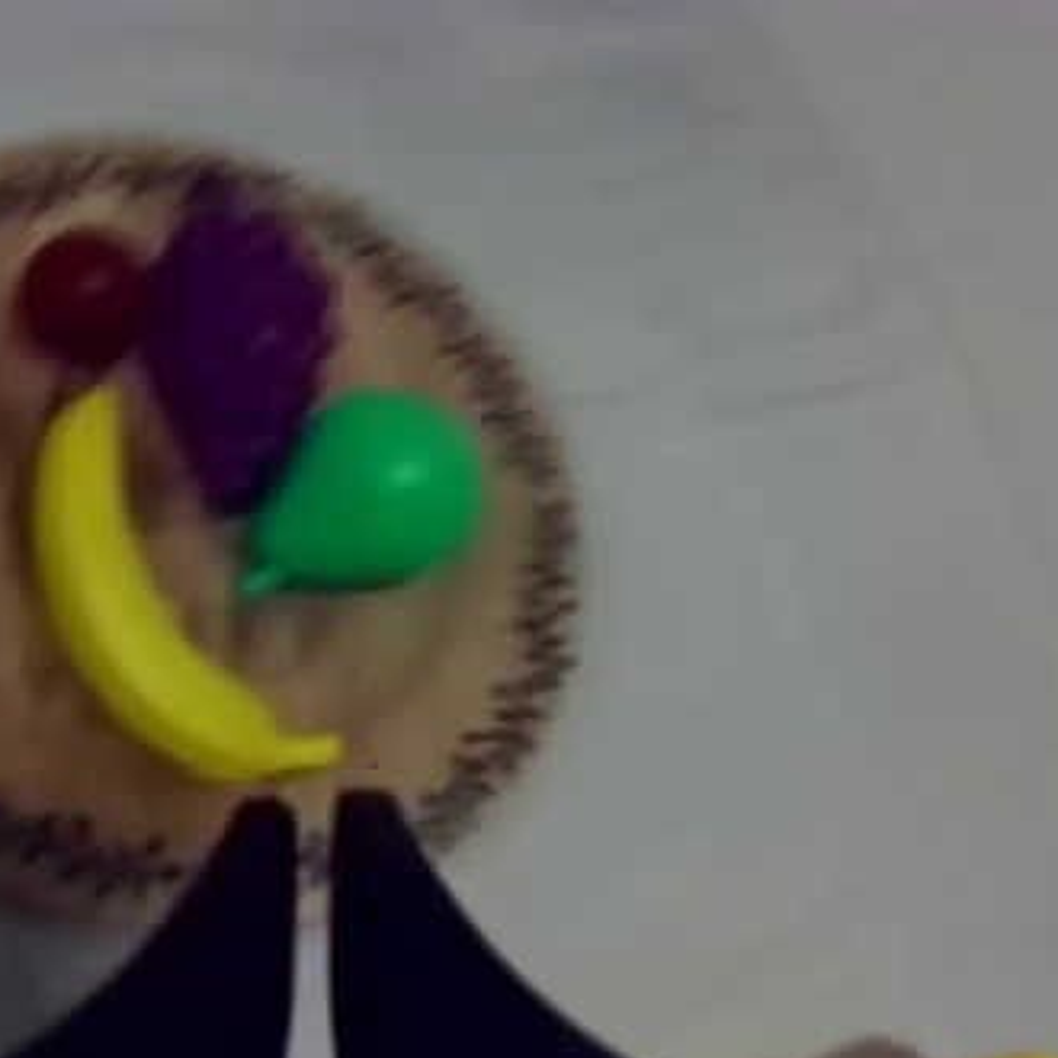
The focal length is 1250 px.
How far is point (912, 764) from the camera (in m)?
0.51
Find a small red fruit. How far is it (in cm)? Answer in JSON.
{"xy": [84, 283], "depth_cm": 40.2}
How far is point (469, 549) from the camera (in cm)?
45.0
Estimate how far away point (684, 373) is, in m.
0.53
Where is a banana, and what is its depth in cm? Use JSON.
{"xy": [181, 700], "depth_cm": 36.9}
